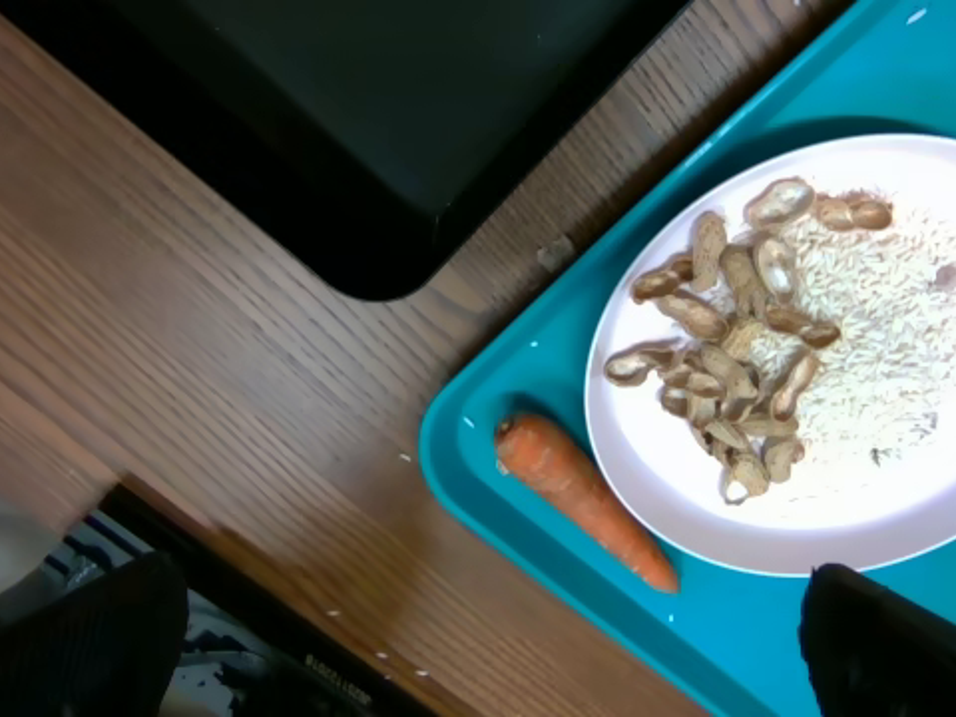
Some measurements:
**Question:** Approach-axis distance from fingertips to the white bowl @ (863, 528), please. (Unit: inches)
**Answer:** 5.9 inches more.

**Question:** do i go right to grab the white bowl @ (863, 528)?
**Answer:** yes

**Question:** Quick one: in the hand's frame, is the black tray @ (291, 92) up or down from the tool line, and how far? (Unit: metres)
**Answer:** For the arm to point straight at the black tray @ (291, 92), its up/down shift in the end effector's frame is 0.057 metres up.

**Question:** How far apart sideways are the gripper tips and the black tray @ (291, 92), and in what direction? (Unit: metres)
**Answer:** Looks like 0.072 metres left.

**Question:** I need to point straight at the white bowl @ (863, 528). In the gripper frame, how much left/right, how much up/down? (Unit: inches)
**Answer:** It's 6.4 inches right and 4.7 inches down in the gripper's frame.

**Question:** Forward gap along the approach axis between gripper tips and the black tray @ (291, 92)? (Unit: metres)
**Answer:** 0.177 metres or so.

